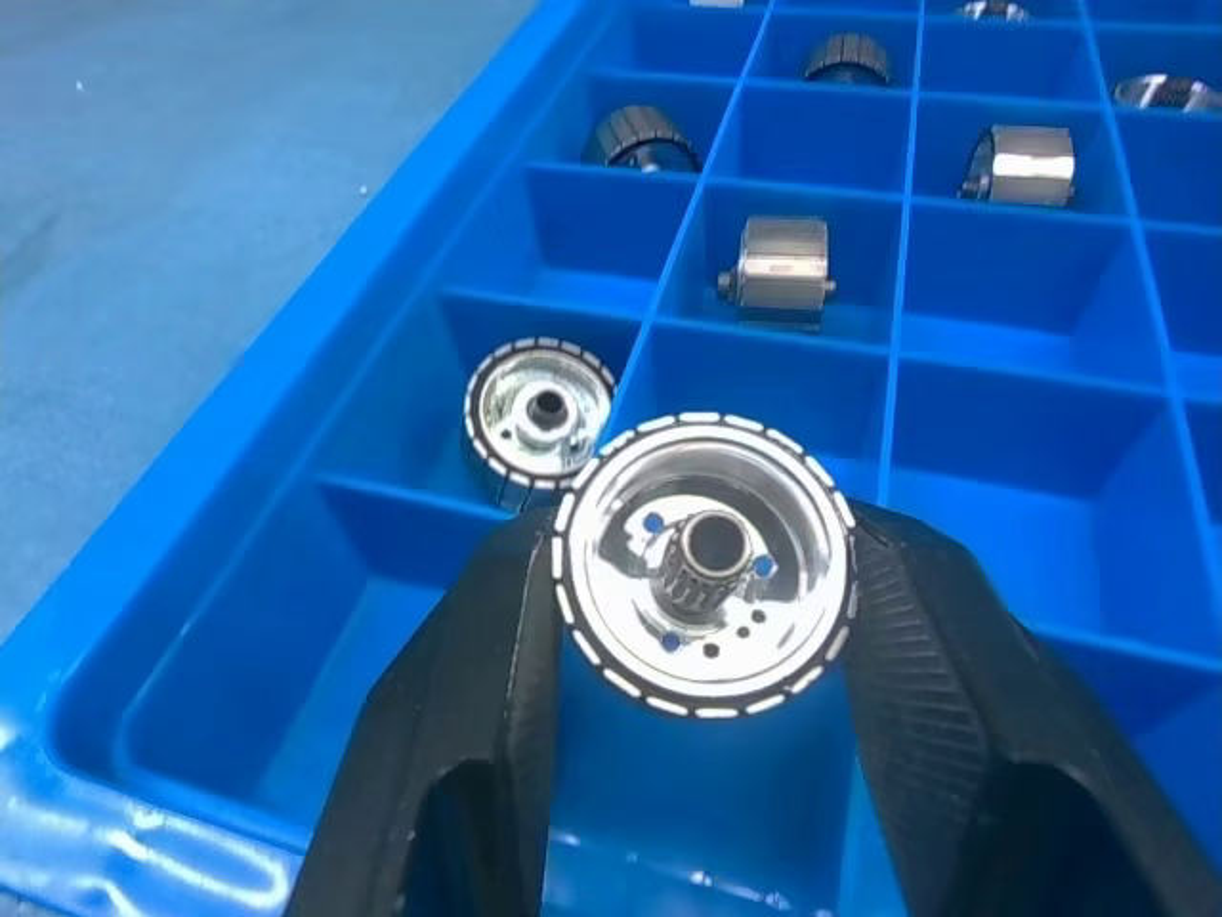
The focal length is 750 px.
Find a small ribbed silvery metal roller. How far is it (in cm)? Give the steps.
Position in the image: (1020, 163)
Edge pixels: (971, 160), (1073, 168)
Apparent size = sqrt((1073 - 971)**2 + (168 - 160)**2) = 102 px
Real size ~ 2.6 cm
Distance = focal length * real size / apparent size = 750 * 2.6 / 102 = 19.1 cm
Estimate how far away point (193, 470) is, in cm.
11.5
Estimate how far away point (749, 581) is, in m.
0.10
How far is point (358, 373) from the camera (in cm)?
14.8
